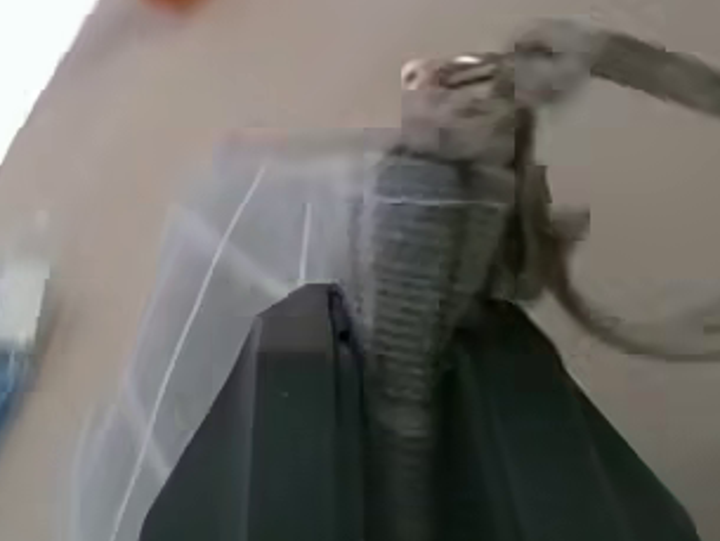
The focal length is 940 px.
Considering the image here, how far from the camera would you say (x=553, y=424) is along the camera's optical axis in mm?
69

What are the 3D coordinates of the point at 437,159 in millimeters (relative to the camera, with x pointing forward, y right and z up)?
(75, 6, 9)

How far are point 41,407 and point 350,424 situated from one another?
31.5cm

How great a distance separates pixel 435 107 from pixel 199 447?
32 mm

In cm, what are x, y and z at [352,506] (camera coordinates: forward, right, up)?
(6.3, -0.1, -1.6)

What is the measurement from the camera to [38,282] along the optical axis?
1.308 ft

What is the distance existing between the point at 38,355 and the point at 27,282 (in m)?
0.034

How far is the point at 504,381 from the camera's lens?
71 mm

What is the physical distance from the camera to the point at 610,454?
6.8cm

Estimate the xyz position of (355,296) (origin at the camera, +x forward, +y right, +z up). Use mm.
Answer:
(78, -1, -2)

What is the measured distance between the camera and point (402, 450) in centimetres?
7.6

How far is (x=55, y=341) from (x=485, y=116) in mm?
338

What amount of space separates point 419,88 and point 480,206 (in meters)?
0.011

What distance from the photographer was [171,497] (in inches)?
2.59

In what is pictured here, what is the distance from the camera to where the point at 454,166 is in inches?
2.95

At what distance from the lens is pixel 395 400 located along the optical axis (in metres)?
0.076

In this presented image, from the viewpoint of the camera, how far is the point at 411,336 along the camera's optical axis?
0.249ft
